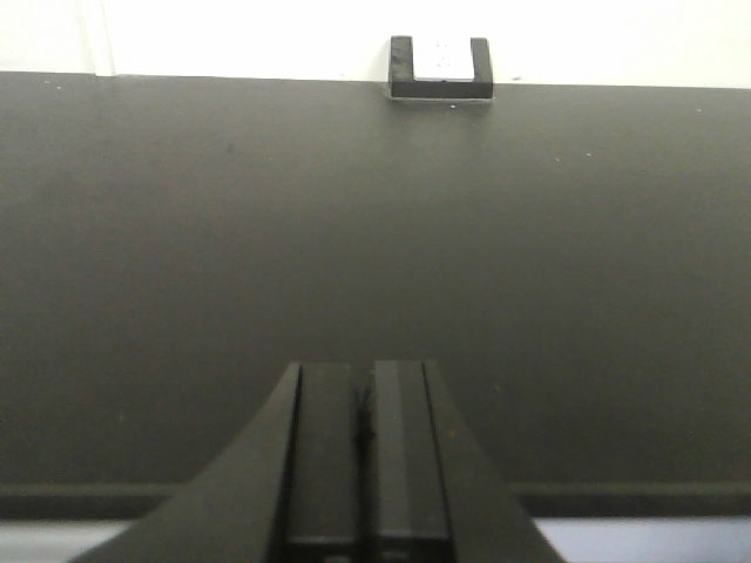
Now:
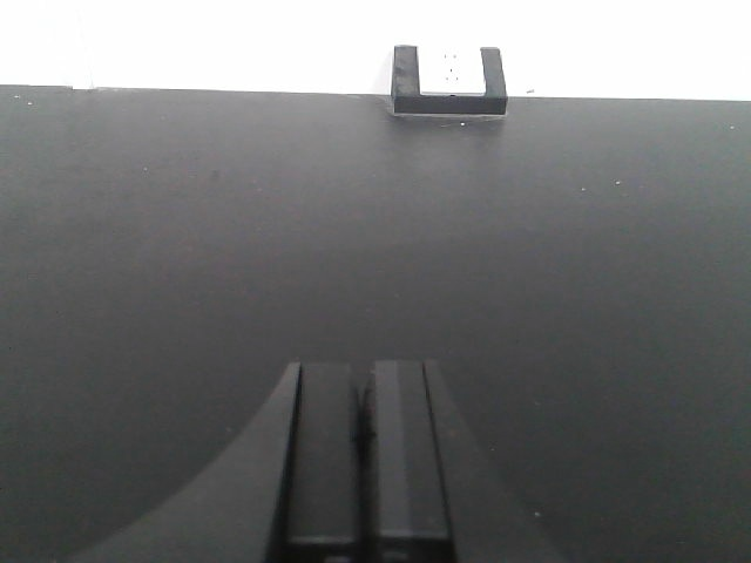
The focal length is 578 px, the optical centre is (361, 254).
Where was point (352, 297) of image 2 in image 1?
[354, 243]
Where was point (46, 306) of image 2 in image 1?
[96, 248]
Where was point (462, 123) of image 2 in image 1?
[453, 106]
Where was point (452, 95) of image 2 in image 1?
[443, 81]
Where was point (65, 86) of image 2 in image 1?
[89, 73]
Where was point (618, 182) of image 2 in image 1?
[591, 155]
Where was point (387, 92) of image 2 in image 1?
[385, 78]
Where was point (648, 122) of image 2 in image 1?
[623, 105]
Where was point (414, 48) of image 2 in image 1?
[409, 38]
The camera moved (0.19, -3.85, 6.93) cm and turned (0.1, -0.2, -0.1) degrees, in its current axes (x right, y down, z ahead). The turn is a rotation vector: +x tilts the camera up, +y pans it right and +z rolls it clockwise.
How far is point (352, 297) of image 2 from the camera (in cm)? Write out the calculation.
Same point in image 1: (354, 243)
Lens distortion: small
Corrected for the turn = (354, 243) rotated by (-0.1, 0.2, 0.1) degrees = (356, 244)
Parallax in y = 244 - 297 = -53 px
Pixels from centre = 244 - 254 = -10 px
Depth = (focal length · move down - pixels from centre · move ahead) / parallax = (578 · (-3.85) - (-10) · 6.93) / (-53) = (-2225.3 - (-69.3)) / (-53) = -2156 / (-53) = 40.7 cm
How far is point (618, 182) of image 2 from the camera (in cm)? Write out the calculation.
Same point in image 1: (591, 155)
Lens distortion: small
Corrected for the turn = (591, 155) rotated by (-0.1, 0.2, 0.1) degrees = (593, 156)
Parallax in y = 156 - 182 = -26 px
Pixels from centre = 156 - 254 = -98 px
Depth = (focal length · move down - pixels from centre · move ahead) / parallax = (578 · (-3.85) - (-98) · 6.93) / (-26) = (-2225.3 - (-679.14)) / (-26) = -1546.16 / (-26) = 59.5 cm
